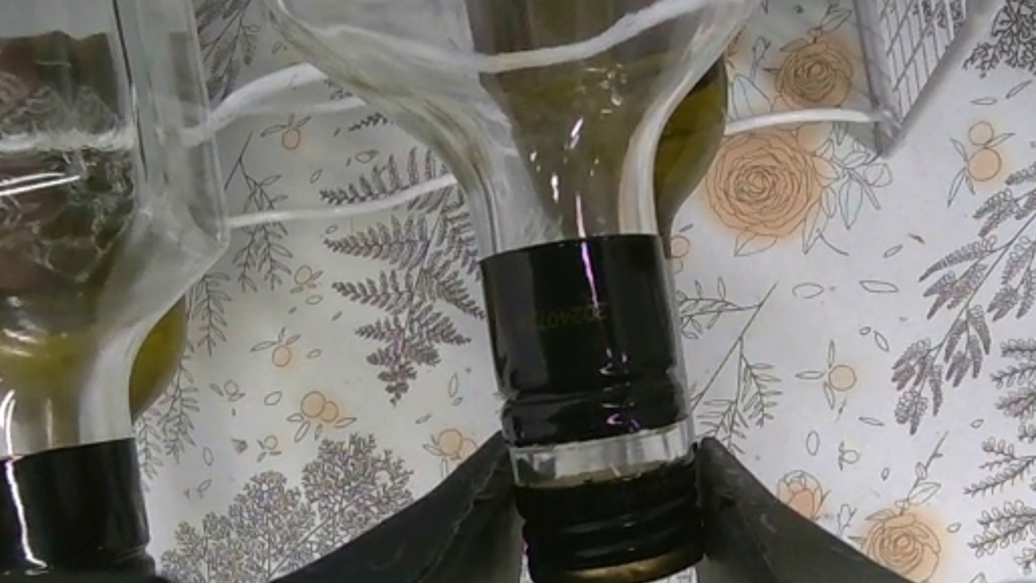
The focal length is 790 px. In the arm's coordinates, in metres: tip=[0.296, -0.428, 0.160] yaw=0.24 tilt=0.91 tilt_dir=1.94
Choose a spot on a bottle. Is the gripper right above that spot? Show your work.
Bottle: at (97, 218)
Where the gripper would land: (607, 450)
Offset right in the image ≈ -0.077 m
Offset up in the image ≈ 0.038 m
Image right, in the arm's axes = (cos(yaw), sin(yaw)) = (cos(0.24), sin(0.24)) = (0.971, 0.238)
Image up, in the arm's axes = (-sin(yaw), cos(yaw)) = (-0.238, 0.971)
Move = offset right × image right + offset up × image up = -0.077 × (0.971, 0.238) + 0.038 × (-0.238, 0.971) = (-0.084, 0.019) m
Goal = tip + move = (0.296, -0.428) + (-0.084, 0.019) = (0.212, -0.409) m
Distance to move = √((-0.084)² + 0.019²) = 0.086 m
Lined up (within 0.02 m)? 0.086 ≥ 0.02, so no
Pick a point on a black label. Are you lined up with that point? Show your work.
Black label: at (581, 315)
Where the gripper would land: (607, 450)
Offset right in the image ≈ 0.003 m
Offset up in the image ≈ 0.023 m
Image right, in the arm's axes = (cos(yaw), sin(yaw)) = (cos(0.24), sin(0.24)) = (0.971, 0.238)
Image up, in the arm's axes = (-sin(yaw), cos(yaw)) = (-0.238, 0.971)
Move = offset right × image right + offset up × image up = 0.003 × (0.971, 0.238) + 0.023 × (-0.238, 0.971) = (-0.003, 0.023) m
Goal = tip + move = (0.296, -0.428) + (-0.003, 0.023) = (0.293, -0.405) m
Distance to move = √((-0.003)² + 0.023²) = 0.023 m
Lined up (within 0.02 m)? 0.023 ≥ 0.02, so no
